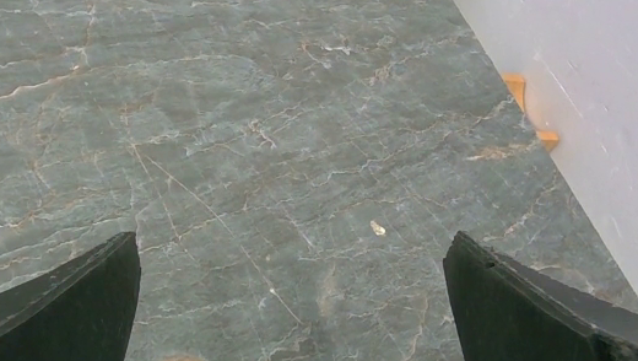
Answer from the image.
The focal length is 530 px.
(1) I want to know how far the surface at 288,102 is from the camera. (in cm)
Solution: Close to 32.6 centimetres.
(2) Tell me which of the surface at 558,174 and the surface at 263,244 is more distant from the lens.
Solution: My answer is the surface at 558,174.
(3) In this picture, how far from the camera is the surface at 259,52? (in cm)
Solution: Somewhere near 34.8 centimetres.
